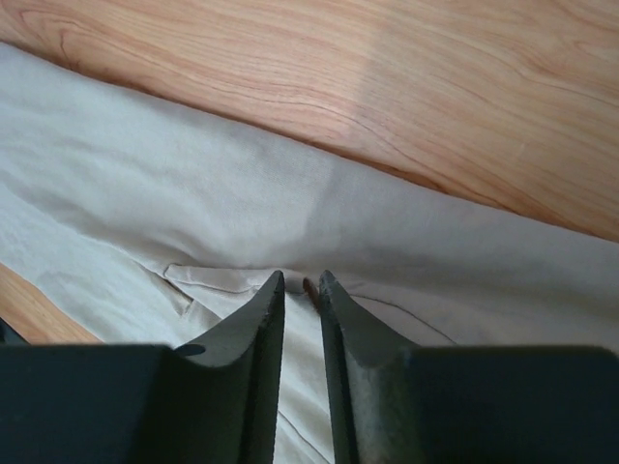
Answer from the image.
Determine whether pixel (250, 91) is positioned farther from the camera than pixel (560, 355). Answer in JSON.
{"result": true}
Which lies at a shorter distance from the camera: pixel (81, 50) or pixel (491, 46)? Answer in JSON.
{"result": "pixel (491, 46)"}
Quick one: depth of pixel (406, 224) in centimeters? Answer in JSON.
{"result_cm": 14.8}
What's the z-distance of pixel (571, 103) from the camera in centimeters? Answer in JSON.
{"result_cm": 11.7}
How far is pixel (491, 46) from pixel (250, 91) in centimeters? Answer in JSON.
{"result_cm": 10.0}
